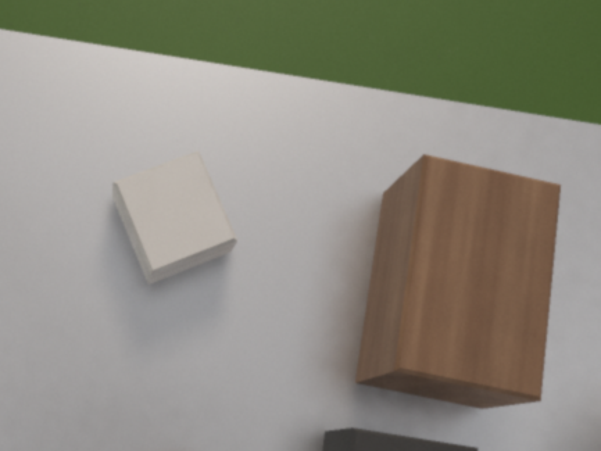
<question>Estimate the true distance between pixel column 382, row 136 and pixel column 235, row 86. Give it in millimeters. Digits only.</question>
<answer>69</answer>
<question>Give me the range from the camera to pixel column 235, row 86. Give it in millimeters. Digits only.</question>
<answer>419</answer>
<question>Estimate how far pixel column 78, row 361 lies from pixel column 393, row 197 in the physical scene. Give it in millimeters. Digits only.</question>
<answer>145</answer>
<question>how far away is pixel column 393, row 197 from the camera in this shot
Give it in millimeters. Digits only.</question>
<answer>398</answer>
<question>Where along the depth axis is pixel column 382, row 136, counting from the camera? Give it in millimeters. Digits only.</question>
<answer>427</answer>
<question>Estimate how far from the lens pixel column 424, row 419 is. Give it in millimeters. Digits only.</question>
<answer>400</answer>
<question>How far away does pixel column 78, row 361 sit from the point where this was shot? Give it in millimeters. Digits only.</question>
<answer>377</answer>
